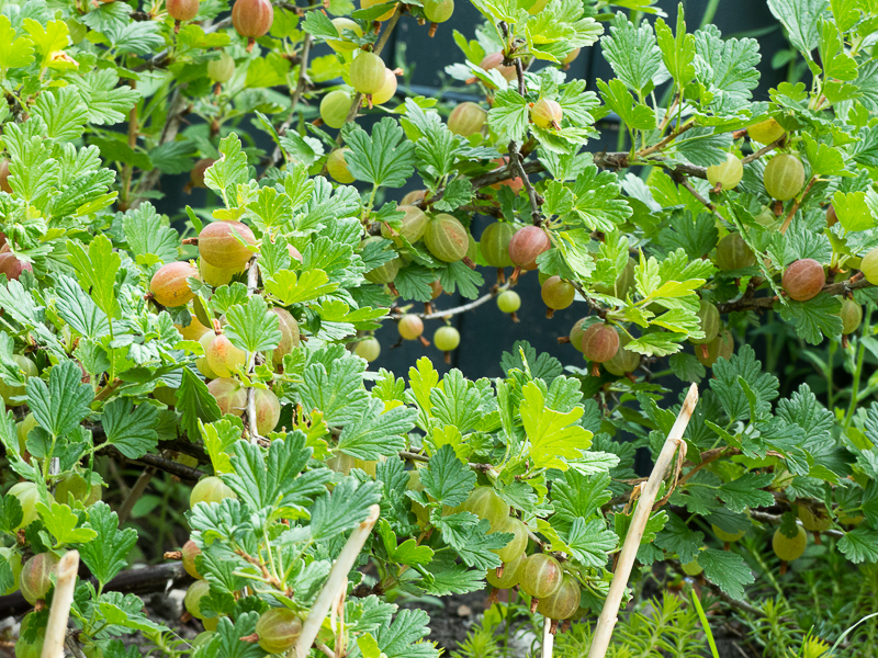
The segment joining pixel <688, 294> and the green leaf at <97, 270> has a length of 27.3 cm.
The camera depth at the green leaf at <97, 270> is 44.8 cm.
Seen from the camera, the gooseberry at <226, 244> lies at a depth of 47.1 cm.
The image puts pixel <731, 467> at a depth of 59.7 cm.
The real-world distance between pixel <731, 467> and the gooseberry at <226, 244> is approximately 28.4 cm.
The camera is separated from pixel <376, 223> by 61.8 cm.
